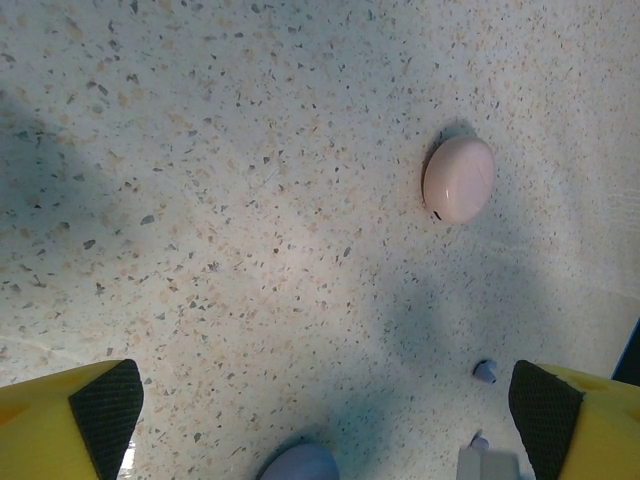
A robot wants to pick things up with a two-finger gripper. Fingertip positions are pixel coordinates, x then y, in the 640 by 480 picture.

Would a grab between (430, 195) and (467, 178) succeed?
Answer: No

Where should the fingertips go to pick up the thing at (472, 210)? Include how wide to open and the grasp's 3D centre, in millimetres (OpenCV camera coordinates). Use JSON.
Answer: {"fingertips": [[437, 238], [463, 116]], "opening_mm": 70, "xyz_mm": [74, -34, 222]}

